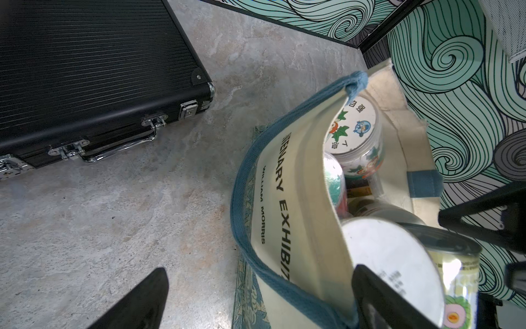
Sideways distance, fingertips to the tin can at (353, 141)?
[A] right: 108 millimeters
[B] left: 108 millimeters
[A] right: 108 millimeters

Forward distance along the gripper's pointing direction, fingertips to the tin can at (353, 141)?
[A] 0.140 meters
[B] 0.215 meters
[A] 0.140 meters

